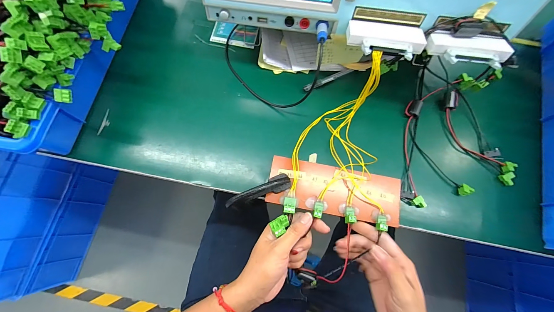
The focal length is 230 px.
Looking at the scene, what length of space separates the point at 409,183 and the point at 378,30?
23.0 cm

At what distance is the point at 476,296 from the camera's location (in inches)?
37.33

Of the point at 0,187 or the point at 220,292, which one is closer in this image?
the point at 220,292

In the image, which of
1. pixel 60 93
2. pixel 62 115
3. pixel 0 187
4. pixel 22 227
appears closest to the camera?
pixel 60 93

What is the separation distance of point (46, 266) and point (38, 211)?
0.811 feet

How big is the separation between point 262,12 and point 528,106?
482 mm

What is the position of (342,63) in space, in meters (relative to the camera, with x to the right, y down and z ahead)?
(0.116, -0.164, 0.414)

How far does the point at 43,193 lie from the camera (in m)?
0.776

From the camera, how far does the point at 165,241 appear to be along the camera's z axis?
1.035 m

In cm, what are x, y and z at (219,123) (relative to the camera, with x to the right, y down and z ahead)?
(-9.7, -5.4, 39.4)

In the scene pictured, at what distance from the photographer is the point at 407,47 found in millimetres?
296

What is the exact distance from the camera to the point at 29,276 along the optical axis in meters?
0.782

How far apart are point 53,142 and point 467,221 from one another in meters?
0.629

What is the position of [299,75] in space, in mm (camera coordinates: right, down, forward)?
(41, -145, 419)

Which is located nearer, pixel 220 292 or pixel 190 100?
pixel 220 292

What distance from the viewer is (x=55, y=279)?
926mm

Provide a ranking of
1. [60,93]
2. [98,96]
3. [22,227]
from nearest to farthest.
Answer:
[60,93], [98,96], [22,227]

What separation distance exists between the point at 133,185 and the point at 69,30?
88.0 cm

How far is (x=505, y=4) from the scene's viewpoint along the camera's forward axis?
276mm

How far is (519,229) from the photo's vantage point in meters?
0.352

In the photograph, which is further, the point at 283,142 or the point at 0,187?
the point at 0,187

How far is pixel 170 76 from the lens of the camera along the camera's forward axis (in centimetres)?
41.8

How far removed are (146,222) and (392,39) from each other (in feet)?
3.712
